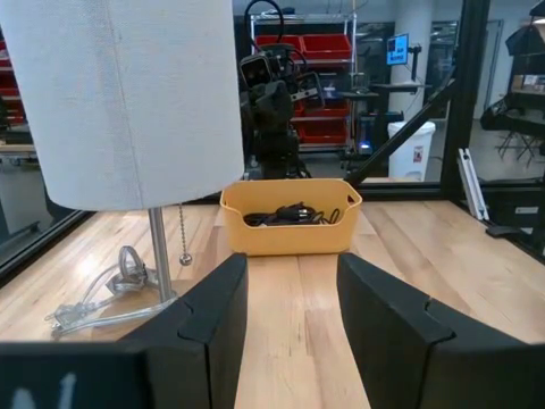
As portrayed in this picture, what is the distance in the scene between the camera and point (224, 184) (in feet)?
0.89

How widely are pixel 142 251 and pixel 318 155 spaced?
4.52 metres

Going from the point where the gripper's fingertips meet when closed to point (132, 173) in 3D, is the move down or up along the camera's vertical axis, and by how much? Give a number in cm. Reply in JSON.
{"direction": "up", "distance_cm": 4.0}

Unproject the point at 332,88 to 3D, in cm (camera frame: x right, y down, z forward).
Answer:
(76.0, -149.3, 475.1)

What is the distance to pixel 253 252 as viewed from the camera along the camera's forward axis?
1.749ft

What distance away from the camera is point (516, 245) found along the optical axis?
0.57m

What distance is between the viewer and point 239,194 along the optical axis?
0.64m

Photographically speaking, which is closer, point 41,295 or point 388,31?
point 41,295

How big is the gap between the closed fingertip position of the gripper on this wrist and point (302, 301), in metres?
0.34

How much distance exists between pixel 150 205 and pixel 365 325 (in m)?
0.19

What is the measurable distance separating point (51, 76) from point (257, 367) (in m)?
0.28

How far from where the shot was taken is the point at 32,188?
370.4 cm

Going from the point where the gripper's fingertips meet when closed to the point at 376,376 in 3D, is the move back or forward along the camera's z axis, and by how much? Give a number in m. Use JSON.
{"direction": "back", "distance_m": 0.030}

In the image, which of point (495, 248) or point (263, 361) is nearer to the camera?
point (263, 361)

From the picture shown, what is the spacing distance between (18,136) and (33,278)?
189.9 centimetres

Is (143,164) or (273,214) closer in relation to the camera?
(143,164)

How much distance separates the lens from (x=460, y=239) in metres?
0.60

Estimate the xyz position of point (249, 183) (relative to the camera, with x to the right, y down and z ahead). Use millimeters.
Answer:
(-41, -36, 633)

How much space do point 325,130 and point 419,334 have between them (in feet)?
16.45

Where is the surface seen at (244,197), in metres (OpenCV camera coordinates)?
(-0.049, -0.013, 0.638)

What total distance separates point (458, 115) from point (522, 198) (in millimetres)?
229

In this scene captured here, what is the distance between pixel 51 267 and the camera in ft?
1.69

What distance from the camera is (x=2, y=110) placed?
2.16 m

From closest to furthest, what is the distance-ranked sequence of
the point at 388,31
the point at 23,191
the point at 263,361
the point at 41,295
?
the point at 263,361 → the point at 41,295 → the point at 23,191 → the point at 388,31

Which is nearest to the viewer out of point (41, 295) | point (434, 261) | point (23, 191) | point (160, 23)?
point (160, 23)

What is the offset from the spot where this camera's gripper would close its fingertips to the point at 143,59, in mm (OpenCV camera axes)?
(-83, -105, 104)

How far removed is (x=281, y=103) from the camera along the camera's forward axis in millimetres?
557
